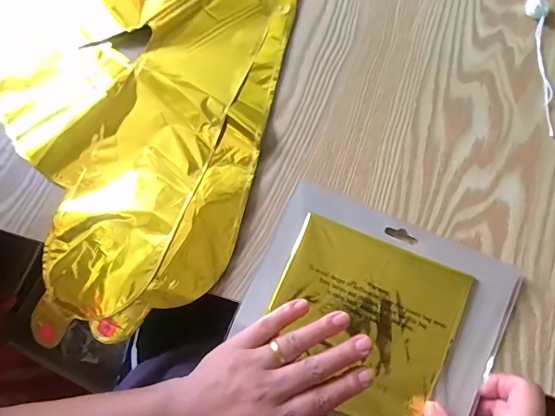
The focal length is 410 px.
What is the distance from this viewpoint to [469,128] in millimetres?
357

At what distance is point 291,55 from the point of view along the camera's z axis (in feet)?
1.311

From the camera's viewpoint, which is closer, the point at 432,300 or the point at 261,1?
the point at 432,300

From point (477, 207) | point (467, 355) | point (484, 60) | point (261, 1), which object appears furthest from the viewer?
point (261, 1)

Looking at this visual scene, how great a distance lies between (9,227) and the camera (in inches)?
14.86

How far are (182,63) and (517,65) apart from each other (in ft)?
1.019

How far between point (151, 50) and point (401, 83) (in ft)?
0.770

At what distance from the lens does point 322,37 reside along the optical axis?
15.95 inches

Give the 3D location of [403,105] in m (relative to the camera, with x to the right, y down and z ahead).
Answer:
(0.116, -0.093, 0.373)

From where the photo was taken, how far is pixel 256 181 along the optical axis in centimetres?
36.4

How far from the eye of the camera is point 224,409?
0.280 meters

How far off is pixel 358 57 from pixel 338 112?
0.199ft

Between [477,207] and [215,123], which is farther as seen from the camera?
[215,123]

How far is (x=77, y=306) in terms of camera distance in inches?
13.76

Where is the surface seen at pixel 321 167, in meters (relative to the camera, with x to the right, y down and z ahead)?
(0.039, -0.036, 0.363)

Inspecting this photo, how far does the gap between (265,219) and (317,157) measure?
0.238ft

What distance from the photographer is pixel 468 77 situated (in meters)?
0.374

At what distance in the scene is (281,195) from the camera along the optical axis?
1.168 feet

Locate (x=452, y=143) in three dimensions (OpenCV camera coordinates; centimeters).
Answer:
(15.6, -5.7, 35.4)

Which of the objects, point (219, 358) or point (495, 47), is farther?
point (495, 47)

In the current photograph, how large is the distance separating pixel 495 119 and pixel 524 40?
8.9cm

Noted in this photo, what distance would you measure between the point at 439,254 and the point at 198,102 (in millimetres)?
251

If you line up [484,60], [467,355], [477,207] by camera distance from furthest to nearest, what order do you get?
[484,60], [477,207], [467,355]
